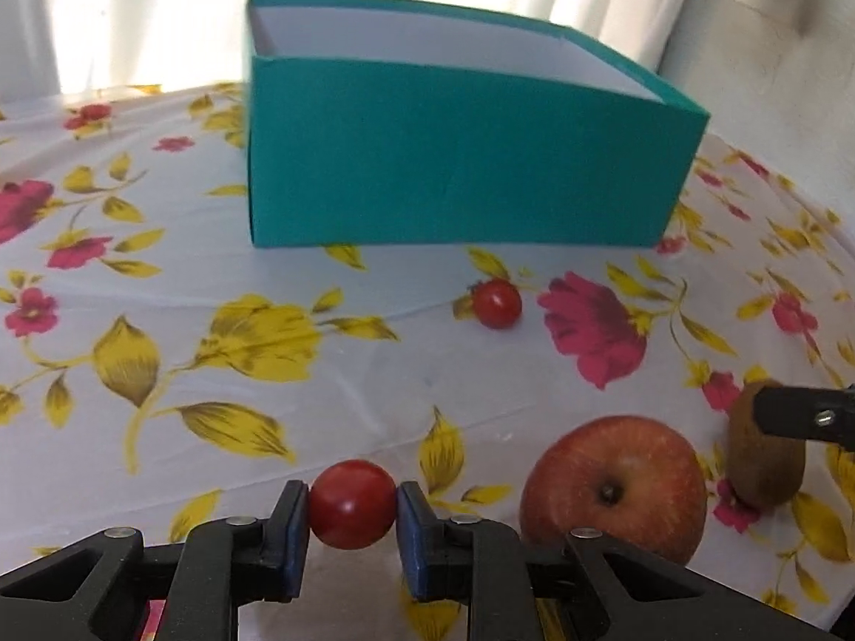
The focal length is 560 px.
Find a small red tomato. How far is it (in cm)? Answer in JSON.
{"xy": [353, 496], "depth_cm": 13.2}
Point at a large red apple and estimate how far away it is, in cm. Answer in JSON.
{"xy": [628, 476], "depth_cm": 15.4}
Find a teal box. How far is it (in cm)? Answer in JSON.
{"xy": [402, 123], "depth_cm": 25.5}
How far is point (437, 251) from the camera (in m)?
0.31
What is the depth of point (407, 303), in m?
0.28
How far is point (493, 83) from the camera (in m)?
0.24
